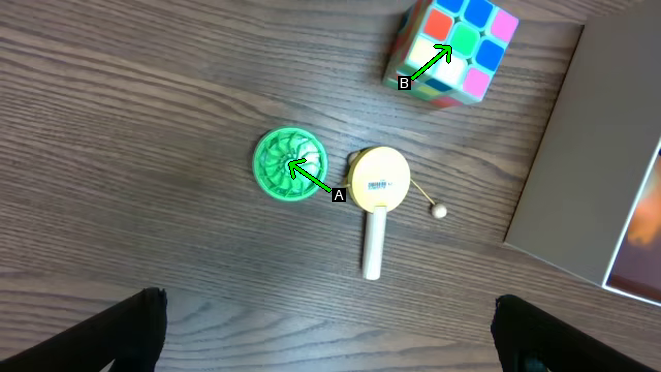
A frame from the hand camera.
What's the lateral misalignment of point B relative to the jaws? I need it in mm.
right: 72 mm
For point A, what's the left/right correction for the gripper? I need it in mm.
left: 28 mm
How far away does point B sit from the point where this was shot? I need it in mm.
202 mm
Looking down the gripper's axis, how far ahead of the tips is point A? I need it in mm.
143 mm
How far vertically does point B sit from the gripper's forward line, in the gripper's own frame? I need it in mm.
up: 60 mm
